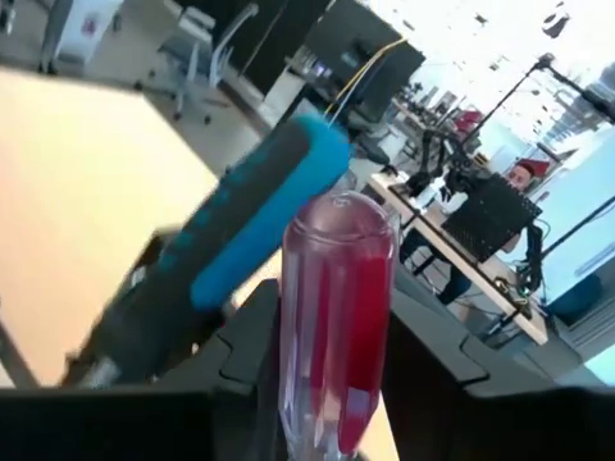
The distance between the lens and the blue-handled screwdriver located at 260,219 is 121 millimetres.
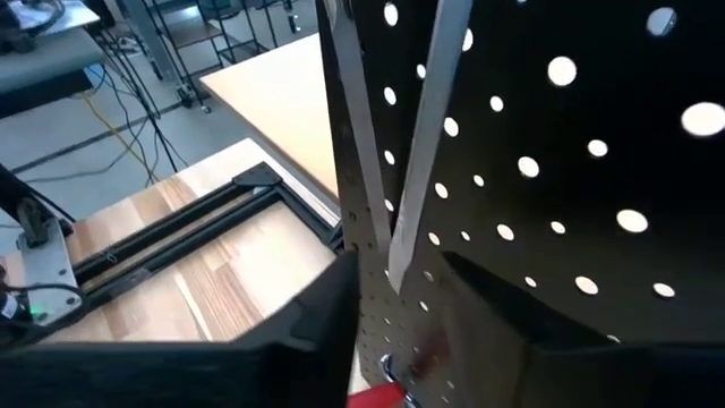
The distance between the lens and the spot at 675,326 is 78 millimetres.
